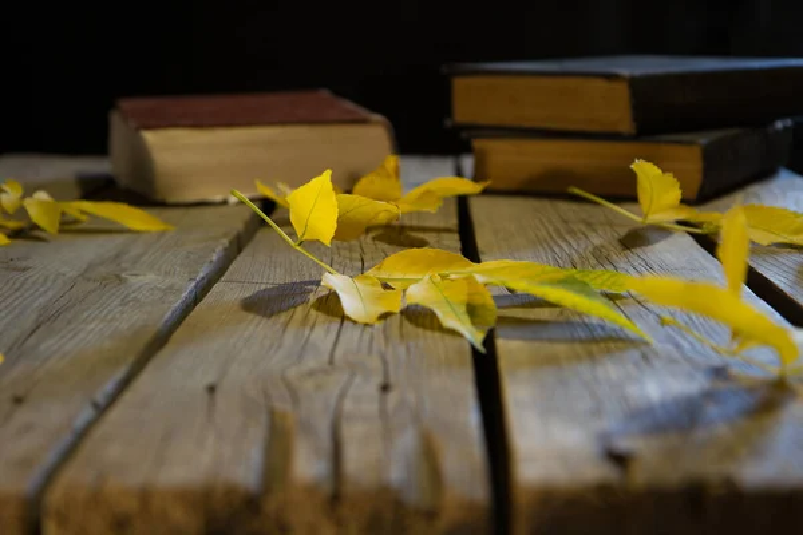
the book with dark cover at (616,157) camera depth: 33 inches
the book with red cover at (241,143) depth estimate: 33 inches
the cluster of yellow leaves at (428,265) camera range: 24 inches
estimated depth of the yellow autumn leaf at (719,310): 21 inches
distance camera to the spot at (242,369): 21 inches
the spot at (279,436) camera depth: 20 inches
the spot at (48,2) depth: 45 inches
